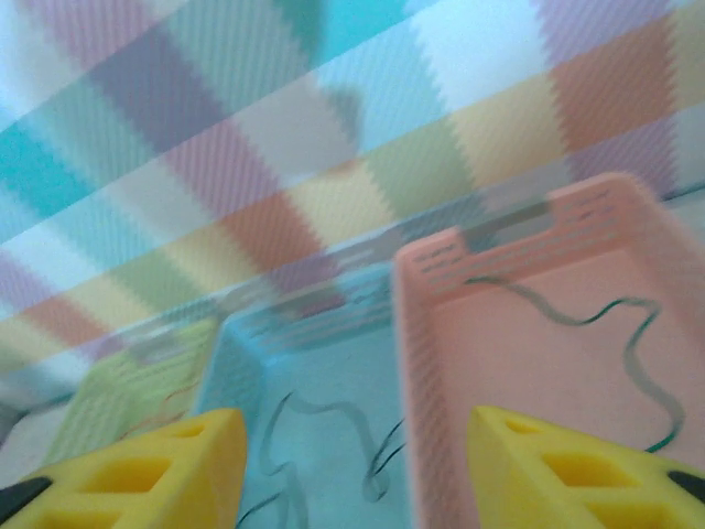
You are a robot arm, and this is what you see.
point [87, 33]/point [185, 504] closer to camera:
point [185, 504]
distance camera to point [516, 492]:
6.5 cm
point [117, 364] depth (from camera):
54.7 cm
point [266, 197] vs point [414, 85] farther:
point [266, 197]
